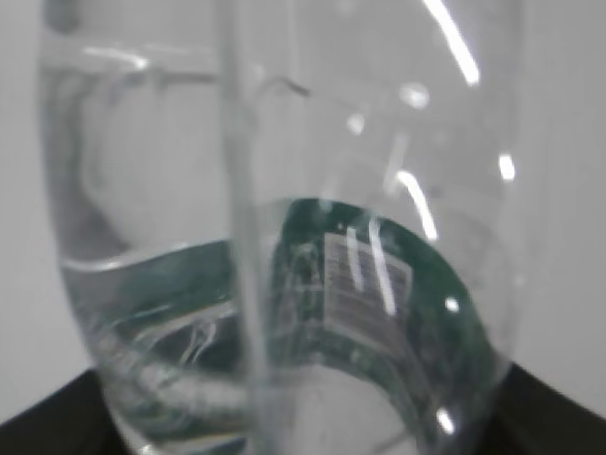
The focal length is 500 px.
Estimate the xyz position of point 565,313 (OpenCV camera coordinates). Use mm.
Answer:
(153, 50, 300)

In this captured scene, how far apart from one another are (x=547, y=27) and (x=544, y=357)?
0.198 m

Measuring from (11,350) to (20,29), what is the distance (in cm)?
19.7

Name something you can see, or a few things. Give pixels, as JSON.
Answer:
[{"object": "bottle", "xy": [280, 234]}]

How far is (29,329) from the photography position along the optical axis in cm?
32.1

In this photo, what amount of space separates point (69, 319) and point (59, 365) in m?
0.032

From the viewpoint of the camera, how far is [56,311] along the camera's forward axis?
1.159 ft

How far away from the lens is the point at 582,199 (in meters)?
0.296

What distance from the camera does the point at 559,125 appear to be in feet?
0.997

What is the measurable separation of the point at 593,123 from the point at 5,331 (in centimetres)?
36.1

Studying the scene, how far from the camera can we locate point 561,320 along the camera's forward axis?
11.87 inches

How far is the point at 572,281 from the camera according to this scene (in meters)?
0.298

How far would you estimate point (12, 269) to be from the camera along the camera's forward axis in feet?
1.002

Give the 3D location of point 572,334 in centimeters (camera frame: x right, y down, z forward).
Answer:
(15.6, 6.2, 29.8)

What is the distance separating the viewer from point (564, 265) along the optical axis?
301 mm
